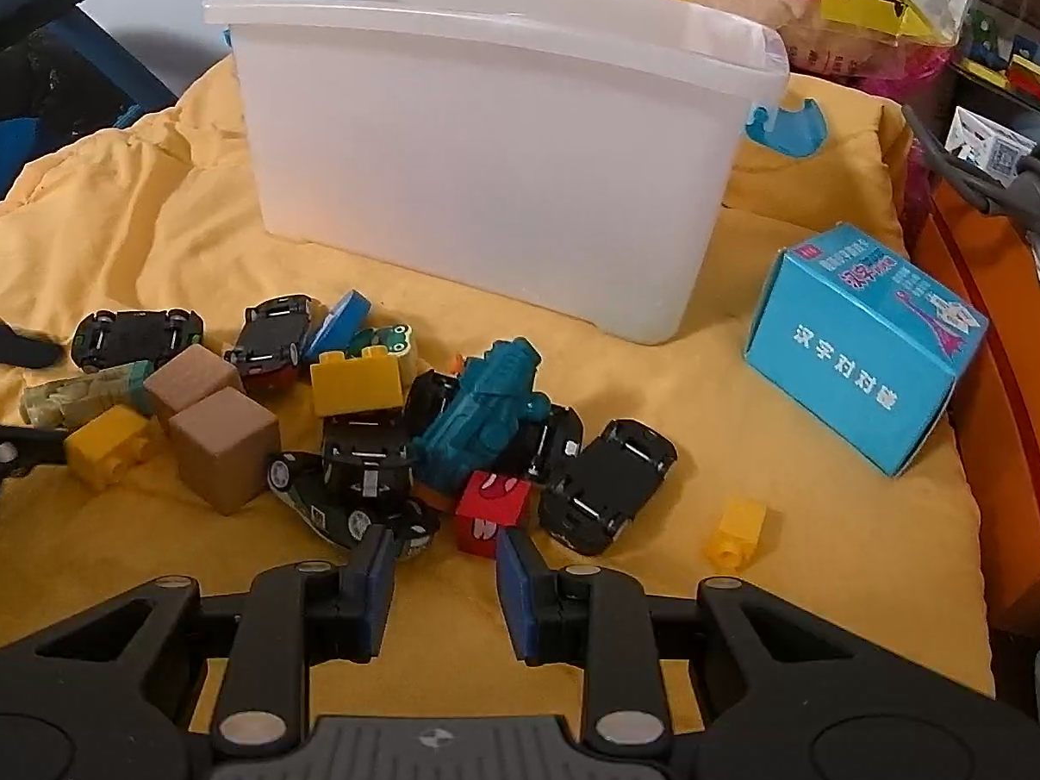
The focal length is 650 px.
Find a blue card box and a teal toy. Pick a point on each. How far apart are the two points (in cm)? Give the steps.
Blue card box: at (863, 346), depth ≈ 22.7 cm
Teal toy: at (488, 407), depth ≈ 20.7 cm
Offset in the image plane ≈ 16.2 cm
Depth offset = 22.7 - 20.7 = 2.0 cm
Straight-line distance = sqrt(offset in the image plane^2 + depth offset^2) = sqrt(16.2^2 + 2.0^2) = 16.3 cm
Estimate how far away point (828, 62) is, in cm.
37.7
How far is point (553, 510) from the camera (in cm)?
20.1
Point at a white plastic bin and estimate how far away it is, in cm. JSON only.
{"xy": [497, 157], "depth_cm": 25.6}
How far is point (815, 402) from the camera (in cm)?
25.4
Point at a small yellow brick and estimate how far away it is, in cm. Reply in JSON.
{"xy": [738, 532], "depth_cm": 19.6}
